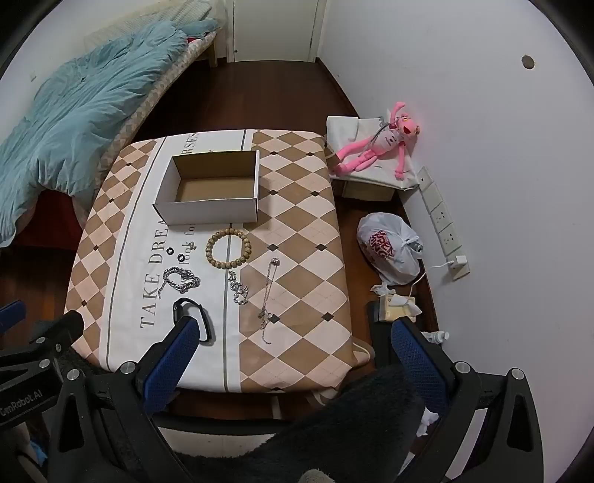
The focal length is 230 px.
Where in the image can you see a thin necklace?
(264, 315)

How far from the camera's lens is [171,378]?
0.074 m

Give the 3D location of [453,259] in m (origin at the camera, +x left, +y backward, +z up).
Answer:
(-0.538, -0.642, -0.021)

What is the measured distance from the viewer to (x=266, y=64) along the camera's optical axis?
1703mm

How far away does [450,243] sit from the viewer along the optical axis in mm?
655

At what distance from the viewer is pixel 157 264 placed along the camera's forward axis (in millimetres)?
352

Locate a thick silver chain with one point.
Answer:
[181,281]

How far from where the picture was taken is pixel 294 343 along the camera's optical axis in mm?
327

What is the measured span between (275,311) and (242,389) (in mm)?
132

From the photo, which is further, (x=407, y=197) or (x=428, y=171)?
(x=407, y=197)

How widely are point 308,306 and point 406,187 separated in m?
0.733

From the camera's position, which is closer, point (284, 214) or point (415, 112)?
point (284, 214)

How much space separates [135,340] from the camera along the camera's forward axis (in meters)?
0.292

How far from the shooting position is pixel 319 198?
0.443m

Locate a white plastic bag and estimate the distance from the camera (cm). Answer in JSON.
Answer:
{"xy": [390, 249], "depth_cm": 71.8}

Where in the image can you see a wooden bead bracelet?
(227, 249)

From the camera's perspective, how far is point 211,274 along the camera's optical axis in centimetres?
35.8

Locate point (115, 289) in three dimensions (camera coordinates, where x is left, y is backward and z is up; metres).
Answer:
(0.328, -0.321, -0.067)

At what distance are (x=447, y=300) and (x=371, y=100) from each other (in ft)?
3.582

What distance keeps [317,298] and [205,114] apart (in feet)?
4.773

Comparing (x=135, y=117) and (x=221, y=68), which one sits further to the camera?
(x=221, y=68)

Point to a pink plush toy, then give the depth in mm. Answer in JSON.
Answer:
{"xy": [375, 149], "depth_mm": 854}

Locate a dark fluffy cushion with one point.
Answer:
(334,427)
